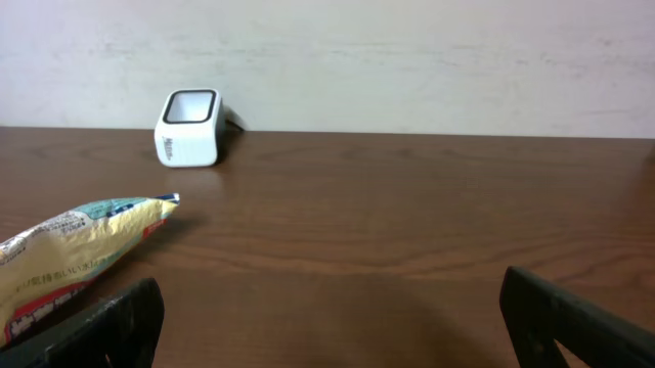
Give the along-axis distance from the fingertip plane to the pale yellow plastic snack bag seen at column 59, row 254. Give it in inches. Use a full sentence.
The forward offset of the pale yellow plastic snack bag seen at column 59, row 254 from the gripper's fingertips along the approach axis is 5.2 inches.

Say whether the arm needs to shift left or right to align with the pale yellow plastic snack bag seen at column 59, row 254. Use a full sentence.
Horizontally, the pale yellow plastic snack bag seen at column 59, row 254 is offset from the gripper to the left.

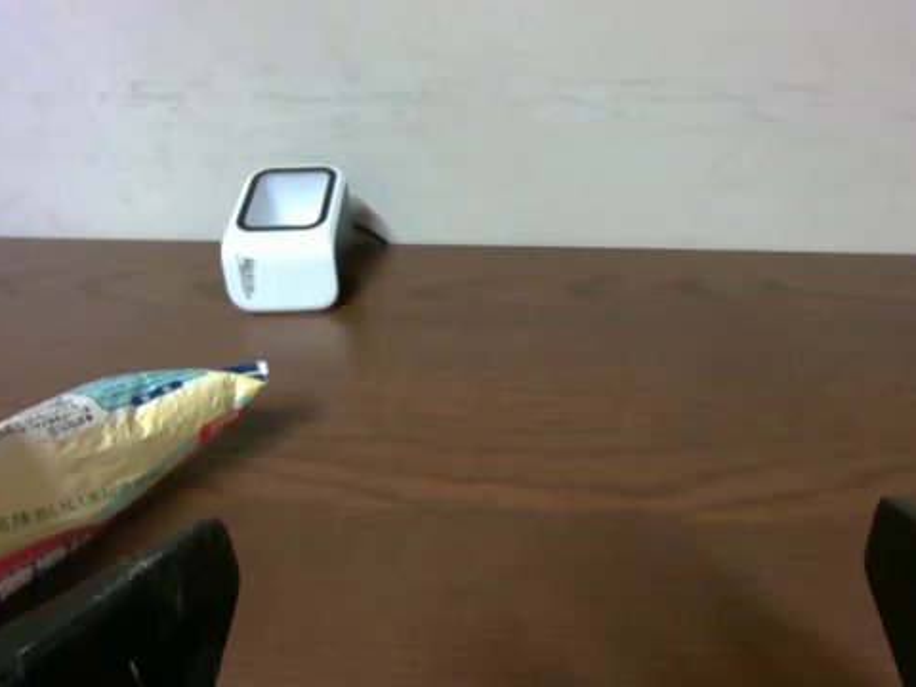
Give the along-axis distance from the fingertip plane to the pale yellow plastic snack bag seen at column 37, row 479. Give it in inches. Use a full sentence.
The forward offset of the pale yellow plastic snack bag seen at column 37, row 479 from the gripper's fingertips along the approach axis is 5.1 inches.

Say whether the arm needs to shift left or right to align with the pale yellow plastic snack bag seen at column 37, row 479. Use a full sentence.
Horizontally, the pale yellow plastic snack bag seen at column 37, row 479 is offset from the gripper to the left.

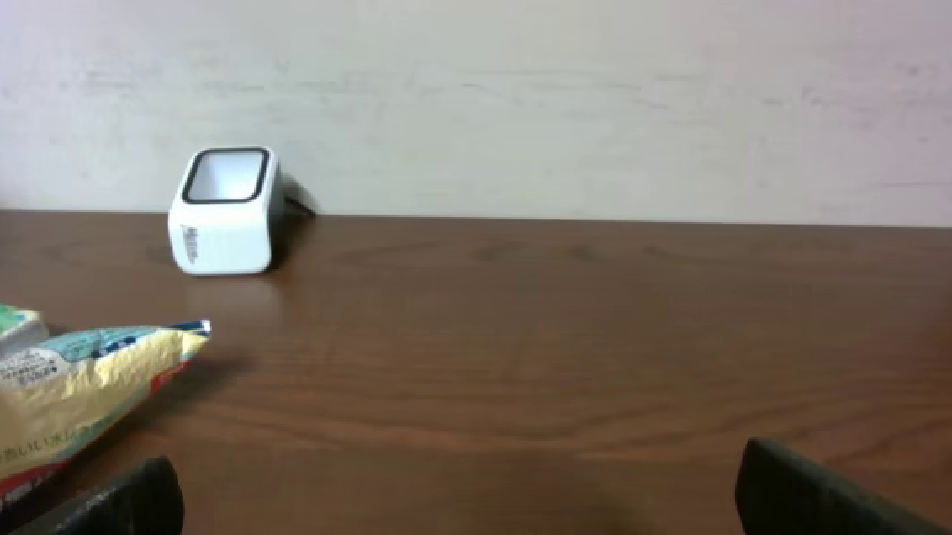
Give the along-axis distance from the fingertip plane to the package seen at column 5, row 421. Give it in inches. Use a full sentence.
The forward offset of the package seen at column 5, row 421 from the gripper's fingertips along the approach axis is 5.1 inches.

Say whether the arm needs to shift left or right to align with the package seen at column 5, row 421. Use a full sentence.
Horizontally, the package seen at column 5, row 421 is offset from the gripper to the left.

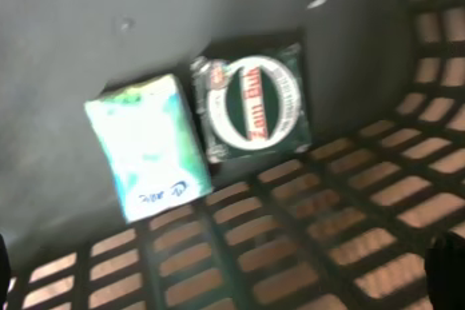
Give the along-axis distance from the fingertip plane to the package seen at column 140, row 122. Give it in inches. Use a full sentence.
The forward offset of the package seen at column 140, row 122 from the gripper's fingertips along the approach axis is 5.6 inches.

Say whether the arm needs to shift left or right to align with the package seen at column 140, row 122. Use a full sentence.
Horizontally, the package seen at column 140, row 122 is offset from the gripper to the left.

